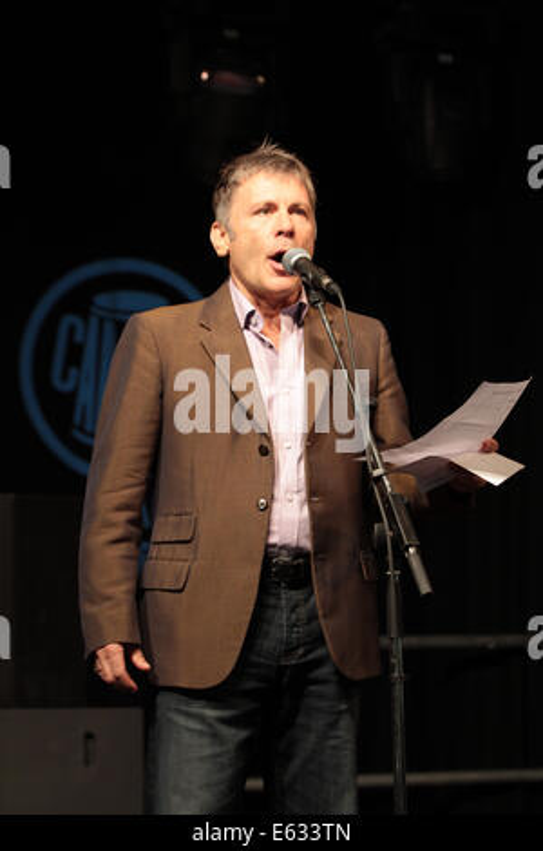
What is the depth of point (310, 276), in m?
4.38
